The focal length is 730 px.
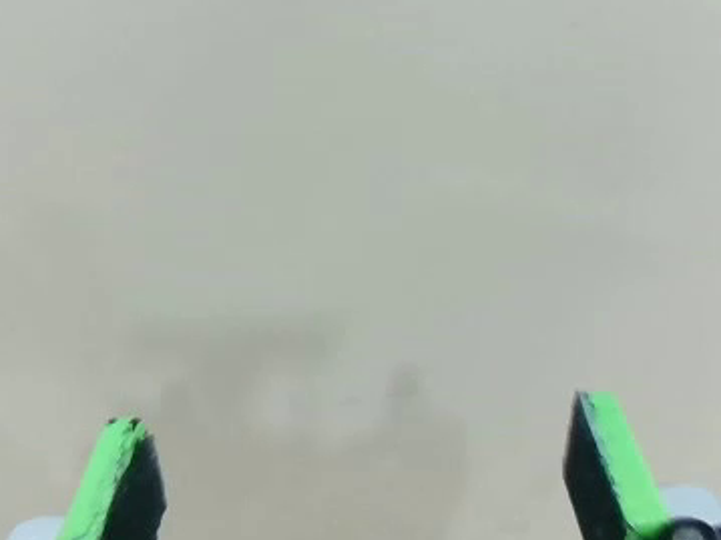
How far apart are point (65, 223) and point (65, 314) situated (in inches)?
1.43

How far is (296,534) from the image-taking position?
0.267 metres

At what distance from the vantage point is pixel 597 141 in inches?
12.78

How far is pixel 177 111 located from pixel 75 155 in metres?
0.046

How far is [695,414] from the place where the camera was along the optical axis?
1.013ft

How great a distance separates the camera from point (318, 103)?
0.985 feet

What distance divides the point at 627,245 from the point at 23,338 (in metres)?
0.261

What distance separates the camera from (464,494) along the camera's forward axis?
281mm

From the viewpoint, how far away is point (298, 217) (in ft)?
0.954

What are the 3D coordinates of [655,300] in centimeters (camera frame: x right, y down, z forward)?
(13.5, 1.5, 31.5)

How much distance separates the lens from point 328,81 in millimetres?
302

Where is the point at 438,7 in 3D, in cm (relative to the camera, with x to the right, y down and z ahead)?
(3.6, -12.0, 31.9)

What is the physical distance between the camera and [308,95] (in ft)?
0.985

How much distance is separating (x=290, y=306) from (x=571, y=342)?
4.74 inches

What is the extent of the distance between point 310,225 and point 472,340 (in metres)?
0.081

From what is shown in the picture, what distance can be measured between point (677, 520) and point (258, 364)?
205 mm

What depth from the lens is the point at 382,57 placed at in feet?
1.014

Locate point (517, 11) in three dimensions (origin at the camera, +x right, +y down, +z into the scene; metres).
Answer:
(0.075, -0.123, 0.327)
